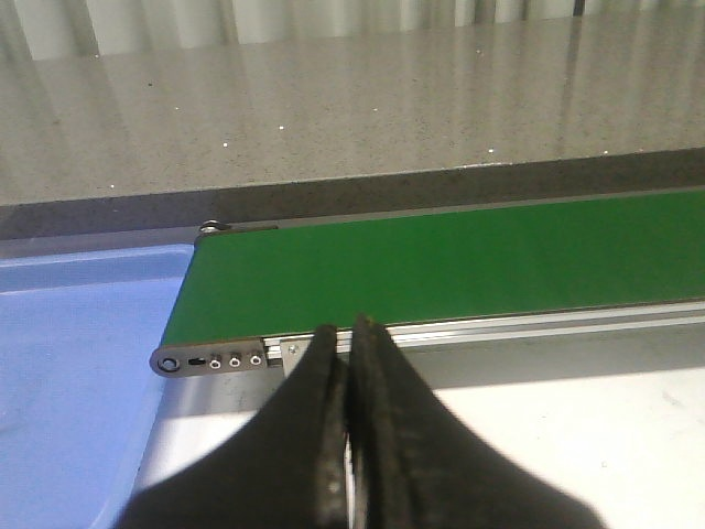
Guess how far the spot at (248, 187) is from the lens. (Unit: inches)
About 21.4 inches.

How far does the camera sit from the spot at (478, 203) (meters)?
About 0.561 meters.

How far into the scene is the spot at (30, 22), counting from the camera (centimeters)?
About 106.0 centimeters.

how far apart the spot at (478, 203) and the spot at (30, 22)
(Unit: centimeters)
About 98.8 centimeters.

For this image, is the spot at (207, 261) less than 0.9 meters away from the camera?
Yep.

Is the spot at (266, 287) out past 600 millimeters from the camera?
Nope.

